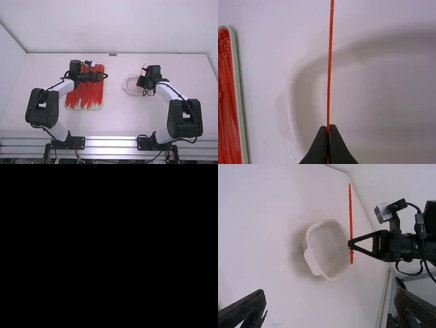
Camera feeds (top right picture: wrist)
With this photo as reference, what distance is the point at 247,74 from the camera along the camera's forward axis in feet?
0.896

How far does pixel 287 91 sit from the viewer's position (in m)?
0.174

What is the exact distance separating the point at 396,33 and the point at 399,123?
9.8 centimetres

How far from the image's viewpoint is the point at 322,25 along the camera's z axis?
0.198 meters

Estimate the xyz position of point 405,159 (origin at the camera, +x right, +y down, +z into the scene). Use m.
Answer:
(0.085, 0.082, 0.145)

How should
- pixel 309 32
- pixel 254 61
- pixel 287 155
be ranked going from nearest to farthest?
1. pixel 309 32
2. pixel 287 155
3. pixel 254 61

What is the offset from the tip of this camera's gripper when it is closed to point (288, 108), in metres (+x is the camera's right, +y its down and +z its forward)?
(-0.051, -0.002, 0.079)

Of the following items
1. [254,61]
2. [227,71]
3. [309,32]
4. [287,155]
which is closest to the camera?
[309,32]

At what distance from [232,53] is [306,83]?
19.8cm

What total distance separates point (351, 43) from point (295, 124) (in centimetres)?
12.1

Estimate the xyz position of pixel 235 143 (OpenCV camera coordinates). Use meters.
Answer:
(-0.196, 0.127, 0.282)

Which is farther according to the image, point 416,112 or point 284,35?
point 284,35

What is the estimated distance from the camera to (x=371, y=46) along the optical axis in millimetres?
150

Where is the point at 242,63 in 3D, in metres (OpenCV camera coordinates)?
(-0.178, -0.042, 0.280)

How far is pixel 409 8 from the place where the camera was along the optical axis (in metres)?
0.150

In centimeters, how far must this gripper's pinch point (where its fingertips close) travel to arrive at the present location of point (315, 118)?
10.9

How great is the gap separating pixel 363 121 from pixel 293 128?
91 mm

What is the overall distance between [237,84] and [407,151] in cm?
31.4

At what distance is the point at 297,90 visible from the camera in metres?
0.180

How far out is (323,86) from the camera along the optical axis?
0.197m

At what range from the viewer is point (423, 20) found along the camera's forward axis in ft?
0.475

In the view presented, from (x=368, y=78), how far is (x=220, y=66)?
31.9 cm

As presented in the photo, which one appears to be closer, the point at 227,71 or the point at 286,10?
the point at 286,10

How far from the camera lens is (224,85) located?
0.291m

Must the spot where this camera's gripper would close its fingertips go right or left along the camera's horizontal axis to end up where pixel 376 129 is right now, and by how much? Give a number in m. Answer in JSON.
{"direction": "right", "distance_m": 0.060}

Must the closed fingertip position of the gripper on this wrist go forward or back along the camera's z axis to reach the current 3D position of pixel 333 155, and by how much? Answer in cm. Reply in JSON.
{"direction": "back", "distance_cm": 3.7}
